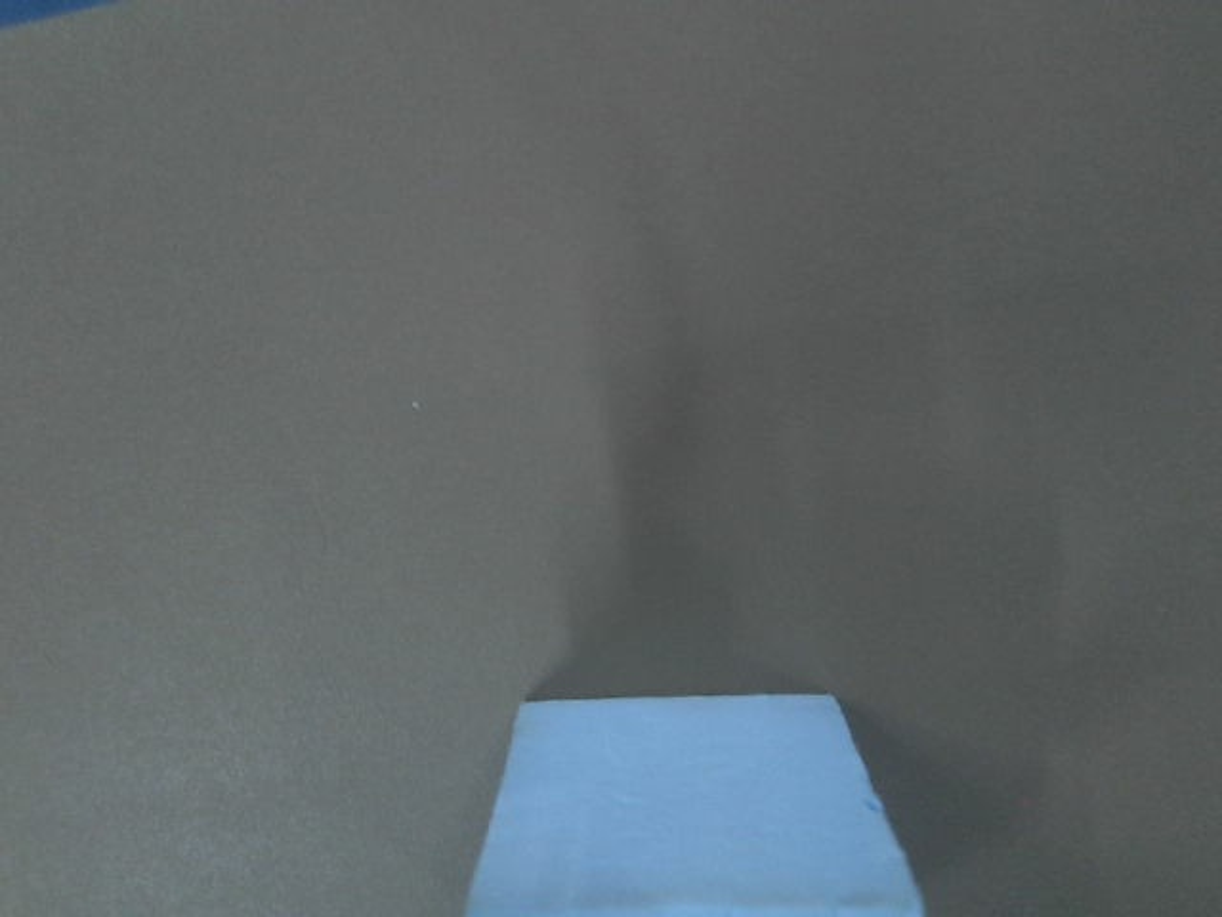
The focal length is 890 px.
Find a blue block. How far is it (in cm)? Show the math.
Location: (659, 807)
Edge pixels: (495, 806), (881, 806)
Size in the image = 881 - 495 = 386 px
True size: about 6.2 cm
Distance = focal length * true size / size in the image = 890 * 6.2 / 386 = 14.3 cm
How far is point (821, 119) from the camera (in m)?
0.15
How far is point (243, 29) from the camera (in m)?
0.15
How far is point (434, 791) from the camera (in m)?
0.18
